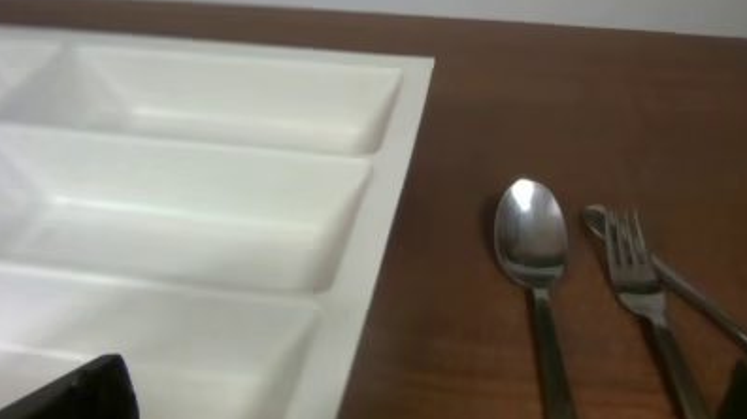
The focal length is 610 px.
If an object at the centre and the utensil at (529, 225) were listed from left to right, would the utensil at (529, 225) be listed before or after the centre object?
after
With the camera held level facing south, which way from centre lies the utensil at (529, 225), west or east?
west
